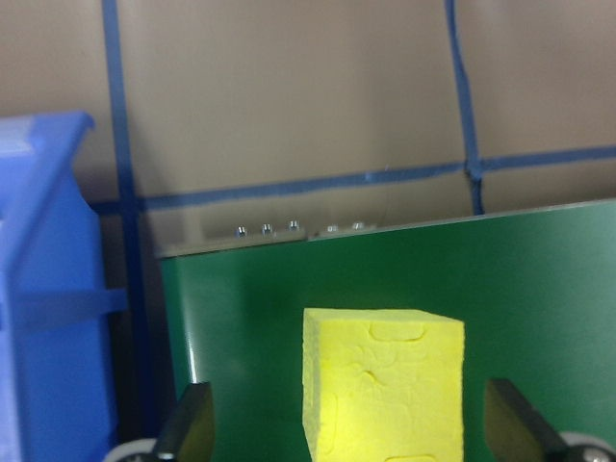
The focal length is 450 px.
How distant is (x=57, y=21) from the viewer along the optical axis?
0.303 metres

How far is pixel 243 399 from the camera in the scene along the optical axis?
229 millimetres

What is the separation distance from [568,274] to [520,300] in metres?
0.032

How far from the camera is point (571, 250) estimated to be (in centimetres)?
24.9

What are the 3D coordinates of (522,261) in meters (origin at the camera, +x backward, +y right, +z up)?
(-0.246, 0.116, -0.016)

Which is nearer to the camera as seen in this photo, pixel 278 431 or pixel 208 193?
pixel 278 431

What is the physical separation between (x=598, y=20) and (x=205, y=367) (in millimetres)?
371

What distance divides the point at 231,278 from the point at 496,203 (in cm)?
20.0

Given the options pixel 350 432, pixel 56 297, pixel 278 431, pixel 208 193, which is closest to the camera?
pixel 350 432

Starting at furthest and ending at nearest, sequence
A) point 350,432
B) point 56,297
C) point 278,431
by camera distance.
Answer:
point 278,431 → point 56,297 → point 350,432

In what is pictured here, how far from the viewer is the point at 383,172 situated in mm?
315

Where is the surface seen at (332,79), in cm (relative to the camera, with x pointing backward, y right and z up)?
(-31.6, 1.5, 10.8)

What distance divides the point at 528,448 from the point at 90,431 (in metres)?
0.216

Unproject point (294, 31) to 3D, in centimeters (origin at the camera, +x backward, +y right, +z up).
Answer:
(-31.6, -1.3, 14.2)

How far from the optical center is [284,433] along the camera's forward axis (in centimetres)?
22.9

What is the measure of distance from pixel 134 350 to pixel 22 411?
0.131 m

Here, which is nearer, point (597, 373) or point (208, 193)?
point (597, 373)

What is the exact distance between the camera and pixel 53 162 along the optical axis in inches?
8.56

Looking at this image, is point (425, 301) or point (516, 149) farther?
point (516, 149)

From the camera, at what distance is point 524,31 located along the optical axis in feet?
1.082

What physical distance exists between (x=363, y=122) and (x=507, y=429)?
9.20 inches

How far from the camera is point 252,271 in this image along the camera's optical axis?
0.234m

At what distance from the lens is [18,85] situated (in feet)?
0.980
